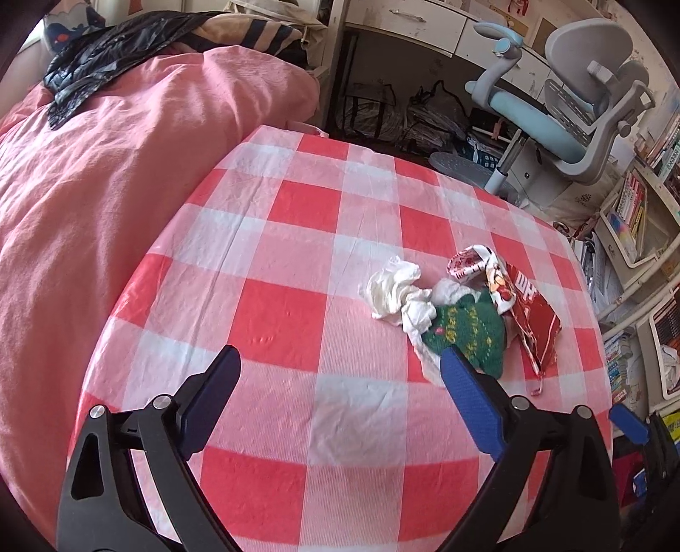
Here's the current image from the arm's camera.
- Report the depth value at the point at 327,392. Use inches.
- It's 5.6 in away.
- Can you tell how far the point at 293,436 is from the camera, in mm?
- Close to 124 mm.
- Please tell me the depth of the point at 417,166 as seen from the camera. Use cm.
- 30.1 cm or so.
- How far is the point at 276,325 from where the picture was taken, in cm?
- 16.0 cm, roughly.
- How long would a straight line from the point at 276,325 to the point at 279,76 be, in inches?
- Close to 16.5 in.
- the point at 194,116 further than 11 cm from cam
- Yes.
